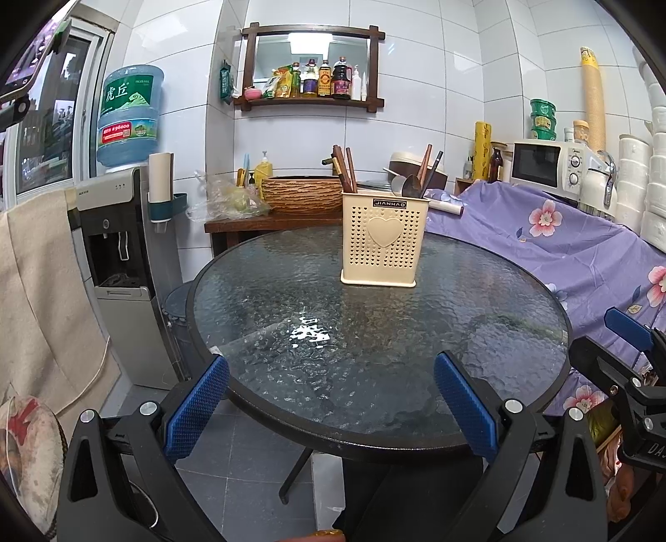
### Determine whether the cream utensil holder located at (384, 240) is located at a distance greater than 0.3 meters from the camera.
Yep

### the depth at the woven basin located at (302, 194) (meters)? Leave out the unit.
0.902

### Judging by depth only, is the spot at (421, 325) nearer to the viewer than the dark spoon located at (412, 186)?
Yep

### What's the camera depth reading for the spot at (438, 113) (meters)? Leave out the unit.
1.158

